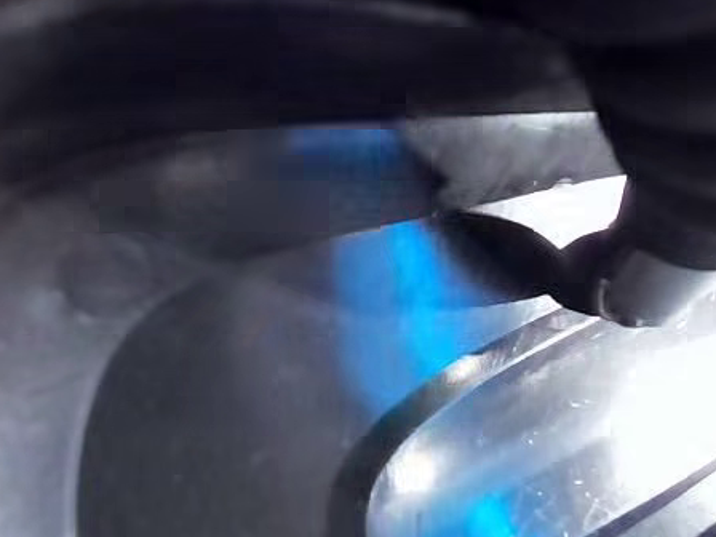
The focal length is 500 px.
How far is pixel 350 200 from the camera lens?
87mm

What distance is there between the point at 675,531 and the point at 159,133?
6.15 inches

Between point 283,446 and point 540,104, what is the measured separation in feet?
0.24

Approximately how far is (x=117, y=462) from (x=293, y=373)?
0.03 m

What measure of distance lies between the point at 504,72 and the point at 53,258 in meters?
0.07

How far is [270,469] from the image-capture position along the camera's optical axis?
0.271ft

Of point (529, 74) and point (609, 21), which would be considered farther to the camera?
point (529, 74)

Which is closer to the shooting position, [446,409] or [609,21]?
[609,21]

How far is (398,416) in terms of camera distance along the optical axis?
0.09 meters

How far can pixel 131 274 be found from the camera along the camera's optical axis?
0.248ft

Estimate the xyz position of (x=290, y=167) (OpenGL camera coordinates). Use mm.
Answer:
(-10, 15, -82)

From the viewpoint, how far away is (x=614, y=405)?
0.383ft

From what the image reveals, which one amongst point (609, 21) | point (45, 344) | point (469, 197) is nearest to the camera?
point (609, 21)

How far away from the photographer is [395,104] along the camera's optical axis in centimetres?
7.8

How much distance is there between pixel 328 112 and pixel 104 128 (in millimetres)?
29

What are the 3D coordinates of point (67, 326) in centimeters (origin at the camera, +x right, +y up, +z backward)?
(-4.1, -0.8, -7.3)

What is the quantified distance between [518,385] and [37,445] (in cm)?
8.7

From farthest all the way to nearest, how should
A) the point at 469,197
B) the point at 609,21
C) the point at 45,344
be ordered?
the point at 469,197
the point at 45,344
the point at 609,21

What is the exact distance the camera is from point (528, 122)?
0.09m

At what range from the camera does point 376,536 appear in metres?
0.09

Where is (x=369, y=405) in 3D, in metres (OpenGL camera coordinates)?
(0.002, -0.025, -0.090)

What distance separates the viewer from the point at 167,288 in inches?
3.04
